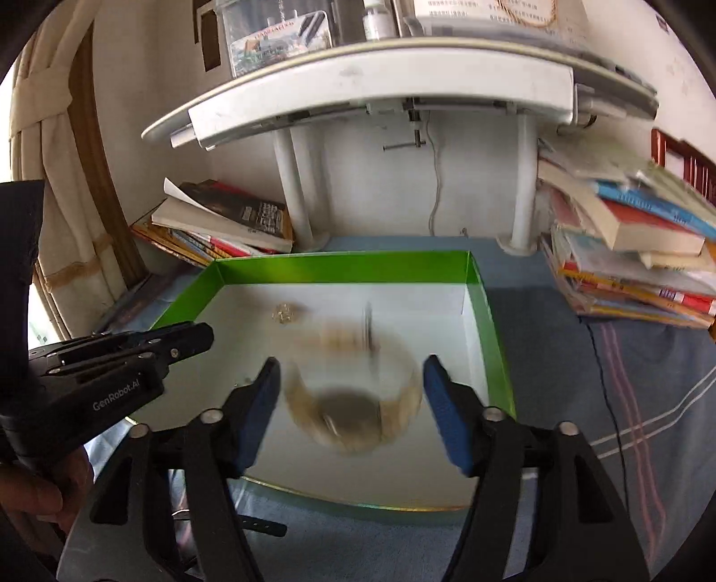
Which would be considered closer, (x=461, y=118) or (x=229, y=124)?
(x=229, y=124)

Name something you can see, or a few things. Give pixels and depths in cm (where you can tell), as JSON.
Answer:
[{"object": "white desk shelf", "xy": [381, 85], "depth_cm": 11.5}, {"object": "green-walled box", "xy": [340, 268], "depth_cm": 26.5}, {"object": "tied curtain", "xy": [49, 148]}, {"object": "blurred gold watch", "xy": [354, 403]}]

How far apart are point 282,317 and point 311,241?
7.70 inches

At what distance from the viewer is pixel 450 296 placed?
251 millimetres

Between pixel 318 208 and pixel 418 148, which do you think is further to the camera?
pixel 318 208

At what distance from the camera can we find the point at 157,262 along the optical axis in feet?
1.442

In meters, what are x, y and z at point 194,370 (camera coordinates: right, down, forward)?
(-0.157, 0.079, 0.231)

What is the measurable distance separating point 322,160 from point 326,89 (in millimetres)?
323

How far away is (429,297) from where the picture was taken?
25.6 centimetres

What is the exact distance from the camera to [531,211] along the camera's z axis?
318 millimetres

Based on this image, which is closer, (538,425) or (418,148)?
(538,425)

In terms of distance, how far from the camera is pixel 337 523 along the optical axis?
128 millimetres

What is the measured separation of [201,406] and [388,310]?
7.97 inches

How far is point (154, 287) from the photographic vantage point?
412 millimetres

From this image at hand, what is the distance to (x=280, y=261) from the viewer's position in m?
0.273

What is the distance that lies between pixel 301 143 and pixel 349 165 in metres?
0.092

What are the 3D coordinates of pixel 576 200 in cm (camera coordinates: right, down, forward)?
(22.8, -9.3, 20.3)

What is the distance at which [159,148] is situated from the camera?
41.1cm
